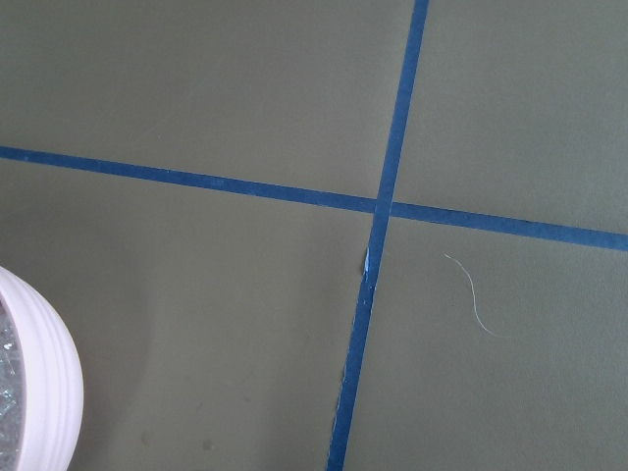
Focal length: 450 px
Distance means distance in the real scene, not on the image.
The distance separating the point at (149,159) and the point at (328,150) is roughly 137 millimetres.
Between the point at (106,230) and the point at (508,239), the more distant from the lens is the point at (106,230).
The distance from the camera to the point at (149,159) is 345 millimetres.
The point at (174,391) appears at a camera distance of 302 millimetres.
Measured in 3D, the distance from the point at (487,71) to the point at (174,391) is 304 millimetres.
Measured from the camera, the point at (133,404) is 305 millimetres away.
The point at (487,71) appears at a camera distance of 314 millimetres.
Judging by eye, the point at (328,150) is 321 millimetres from the camera.
